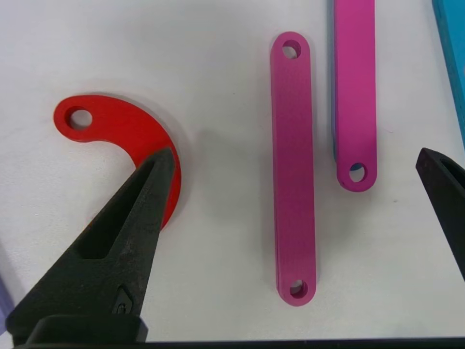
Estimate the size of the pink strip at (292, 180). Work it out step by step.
Physical size: about 12.8 cm
Edges: (289, 32), (296, 305)
Size in pixels = sqrt((296 - 289)^2 + (305 - 32)^2) = 273 px
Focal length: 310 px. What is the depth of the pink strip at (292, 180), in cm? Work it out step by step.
Distance = focal length * physical size / size in pixels = 310 * 12.8 / 273 = 14.5 cm
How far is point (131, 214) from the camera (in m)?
0.09
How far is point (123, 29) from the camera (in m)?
0.14
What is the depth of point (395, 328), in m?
0.17
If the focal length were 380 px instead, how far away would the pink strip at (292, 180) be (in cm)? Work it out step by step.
Distance = focal length * physical size / size in pixels = 380 * 12.8 / 273 = 17.8 cm
